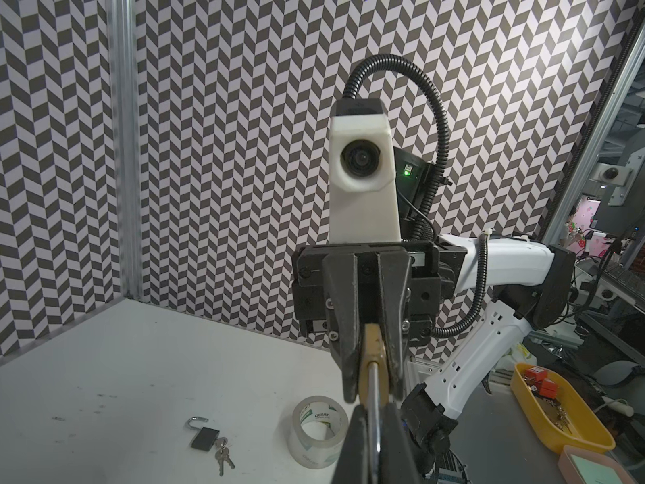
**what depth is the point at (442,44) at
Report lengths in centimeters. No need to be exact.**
56 centimeters

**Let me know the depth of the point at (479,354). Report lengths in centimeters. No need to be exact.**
38 centimeters

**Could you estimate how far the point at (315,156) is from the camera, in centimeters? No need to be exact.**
67 centimeters

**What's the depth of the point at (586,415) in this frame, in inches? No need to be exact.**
21 inches

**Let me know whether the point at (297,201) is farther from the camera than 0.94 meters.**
No

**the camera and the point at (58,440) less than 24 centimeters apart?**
No

